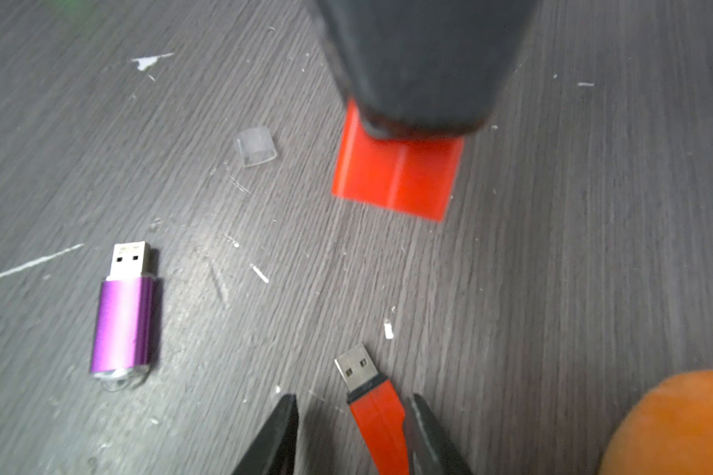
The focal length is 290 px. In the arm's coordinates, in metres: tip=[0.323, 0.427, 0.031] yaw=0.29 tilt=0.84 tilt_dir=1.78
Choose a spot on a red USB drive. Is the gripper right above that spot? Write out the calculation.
Red USB drive: at (379, 419)
Going straight down, the gripper lands at: (357, 405)
Offset right in the image ≈ 0.007 m
Offset up in the image ≈ -0.004 m
Image right, in the arm's axes = (cos(yaw), sin(yaw)) = (cos(0.29), sin(0.29)) = (0.958, 0.286)
Image up, in the arm's axes = (-sin(yaw), cos(yaw)) = (-0.286, 0.958)
Move = offset right × image right + offset up × image up = 0.007 × (0.958, 0.286) + (-0.004) × (-0.286, 0.958) = (0.008, -0.002) m
New position = tip + move = (0.323, 0.427) + (0.008, -0.002) = (0.331, 0.425) m
Length of the move = √(0.008² + (-0.002)²) = 0.008 m
Lined up (within 0.02 m)? 0.008 < 0.02, so yes
